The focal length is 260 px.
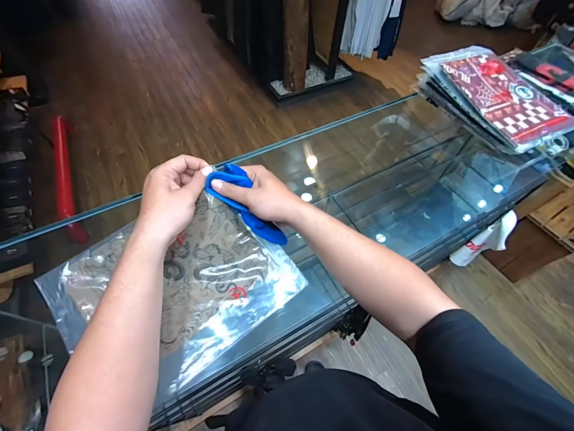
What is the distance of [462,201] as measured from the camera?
5.135 feet

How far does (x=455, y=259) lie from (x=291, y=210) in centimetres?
162.9

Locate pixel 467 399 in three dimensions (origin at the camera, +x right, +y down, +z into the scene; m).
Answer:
(0.181, 0.184, 0.265)

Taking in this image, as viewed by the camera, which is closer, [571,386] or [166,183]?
[166,183]

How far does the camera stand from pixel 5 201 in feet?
4.763

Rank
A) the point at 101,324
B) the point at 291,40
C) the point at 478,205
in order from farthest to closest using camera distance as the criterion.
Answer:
the point at 291,40 > the point at 478,205 > the point at 101,324

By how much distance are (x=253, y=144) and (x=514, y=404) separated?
2.434 m

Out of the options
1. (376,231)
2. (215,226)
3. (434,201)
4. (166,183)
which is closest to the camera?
(166,183)

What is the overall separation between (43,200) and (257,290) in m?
2.151

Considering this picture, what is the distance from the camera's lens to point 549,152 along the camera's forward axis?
1.340 m

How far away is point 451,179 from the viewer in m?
1.617

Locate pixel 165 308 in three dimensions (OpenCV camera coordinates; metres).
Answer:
(-0.206, 0.157, 0.448)

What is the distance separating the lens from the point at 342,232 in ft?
1.327

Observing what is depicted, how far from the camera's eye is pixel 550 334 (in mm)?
1709

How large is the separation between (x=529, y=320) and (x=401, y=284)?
2.061m

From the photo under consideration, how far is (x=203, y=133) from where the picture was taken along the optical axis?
2524 mm

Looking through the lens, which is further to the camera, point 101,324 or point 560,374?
point 560,374

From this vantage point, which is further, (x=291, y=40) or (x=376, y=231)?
(x=291, y=40)

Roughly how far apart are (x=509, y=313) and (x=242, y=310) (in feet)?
6.810

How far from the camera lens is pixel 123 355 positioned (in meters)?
0.295

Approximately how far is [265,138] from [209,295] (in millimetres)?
2231

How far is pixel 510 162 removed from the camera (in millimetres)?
1380

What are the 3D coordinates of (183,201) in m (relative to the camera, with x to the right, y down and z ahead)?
(-0.146, -0.019, 0.374)
